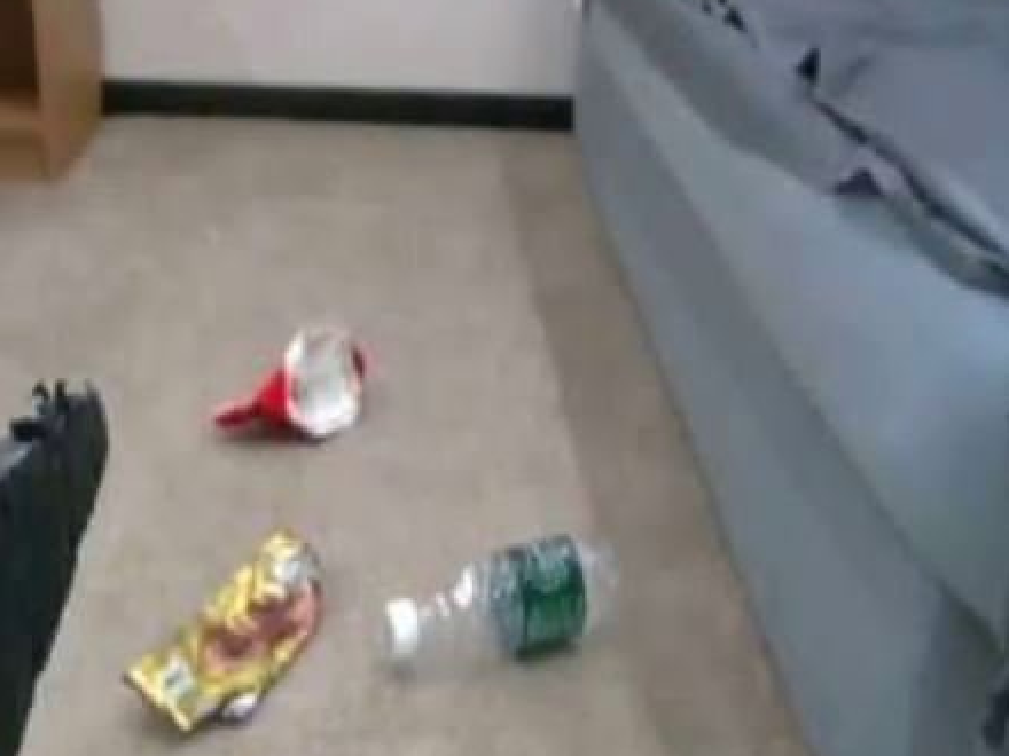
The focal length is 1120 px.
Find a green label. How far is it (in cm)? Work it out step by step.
Location: (537, 578)
Edge pixels: (494, 608), (585, 585)
Span in pixels = sqrt((585 - 494)**2 + (608 - 585)**2) = 94 px
Real span ~ 7.0 cm
Depth = focal length * real span / span in pixels = 1120 * 7.0 / 94 = 83.4 cm
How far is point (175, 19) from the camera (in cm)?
190.8
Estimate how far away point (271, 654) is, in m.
0.823
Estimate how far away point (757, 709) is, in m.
0.814
